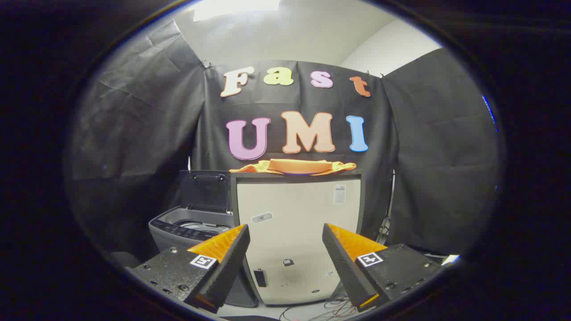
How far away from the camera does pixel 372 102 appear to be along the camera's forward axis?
0.97 meters

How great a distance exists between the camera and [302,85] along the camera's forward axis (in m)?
0.93

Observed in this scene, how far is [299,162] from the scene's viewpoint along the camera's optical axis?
352 millimetres

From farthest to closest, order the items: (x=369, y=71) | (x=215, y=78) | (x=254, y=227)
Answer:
(x=369, y=71)
(x=215, y=78)
(x=254, y=227)

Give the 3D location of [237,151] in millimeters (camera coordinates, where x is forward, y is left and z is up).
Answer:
(899, 338, 109)

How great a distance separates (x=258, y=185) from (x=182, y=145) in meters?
0.65

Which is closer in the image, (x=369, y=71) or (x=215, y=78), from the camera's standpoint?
(x=215, y=78)

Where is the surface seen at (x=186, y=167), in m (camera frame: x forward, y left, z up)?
(0.759, 0.656, -0.007)

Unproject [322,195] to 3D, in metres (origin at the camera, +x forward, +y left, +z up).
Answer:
(0.388, -0.090, -0.093)

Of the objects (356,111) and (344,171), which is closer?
(344,171)

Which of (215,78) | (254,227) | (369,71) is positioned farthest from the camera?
(369,71)

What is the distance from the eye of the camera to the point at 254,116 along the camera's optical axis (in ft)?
2.90

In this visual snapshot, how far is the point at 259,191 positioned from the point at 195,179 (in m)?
0.45

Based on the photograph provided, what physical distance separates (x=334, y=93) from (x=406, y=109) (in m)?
0.65

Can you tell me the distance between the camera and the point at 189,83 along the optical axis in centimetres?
65.1

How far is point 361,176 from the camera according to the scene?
0.40 meters

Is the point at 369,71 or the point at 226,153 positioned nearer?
the point at 226,153

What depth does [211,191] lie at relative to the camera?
619 mm

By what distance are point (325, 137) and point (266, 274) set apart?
0.90 meters

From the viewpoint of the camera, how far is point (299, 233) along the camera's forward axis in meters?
0.38

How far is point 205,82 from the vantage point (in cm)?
82.4

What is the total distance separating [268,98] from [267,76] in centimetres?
26.6

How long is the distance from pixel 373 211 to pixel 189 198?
50.62 inches
